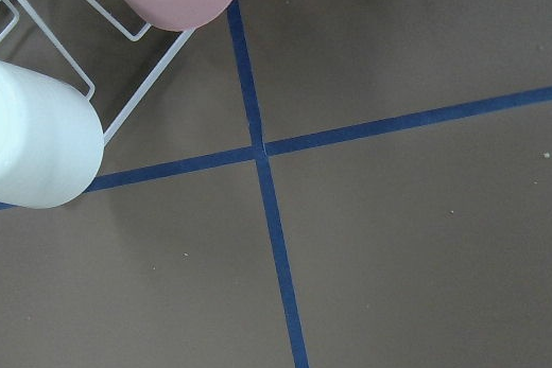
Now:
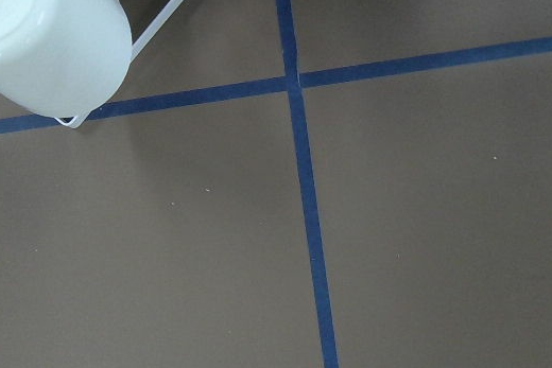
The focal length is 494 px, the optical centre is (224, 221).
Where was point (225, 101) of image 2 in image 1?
[198, 171]
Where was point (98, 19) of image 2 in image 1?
[68, 131]
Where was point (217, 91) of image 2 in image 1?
[189, 163]
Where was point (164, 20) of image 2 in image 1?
[137, 101]
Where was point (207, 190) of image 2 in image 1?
[185, 254]
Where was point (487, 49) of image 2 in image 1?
[438, 111]
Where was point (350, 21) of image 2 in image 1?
[309, 93]
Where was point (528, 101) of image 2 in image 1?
[479, 157]
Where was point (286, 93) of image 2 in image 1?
[253, 162]
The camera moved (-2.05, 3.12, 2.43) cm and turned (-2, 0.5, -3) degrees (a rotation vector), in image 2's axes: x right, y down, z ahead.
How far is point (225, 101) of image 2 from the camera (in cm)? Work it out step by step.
In image 1: (198, 171)
Lens distortion: small
Without the rotation = (198, 171) rotated by (2, -0.5, 3) degrees = (197, 152)
Shift in y = 152 − 101 = 51 px
Pixels from centre = 152 − 221 = -69 px
Depth = (focal length × move down − pixels from centre × move ahead) / shift = (494 × 3.12 − (-69) × 2.43) / 51 = (1541.28 − (-167.67)) / 51 = 1708.95 / 51 = 33.5 cm
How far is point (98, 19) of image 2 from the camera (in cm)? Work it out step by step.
In image 1: (68, 131)
Lens distortion: small
Without the rotation = (68, 131) rotated by (2, -0.5, 3) degrees = (68, 105)
Shift in y = 105 − 19 = 86 px
Pixels from centre = 105 − 221 = -116 px
Depth = (focal length × move down − pixels from centre × move ahead) / shift = (494 × 3.12 − (-116) × 2.43) / 86 = (1541.28 − (-281.88)) / 86 = 1823.16 / 86 = 21.2 cm
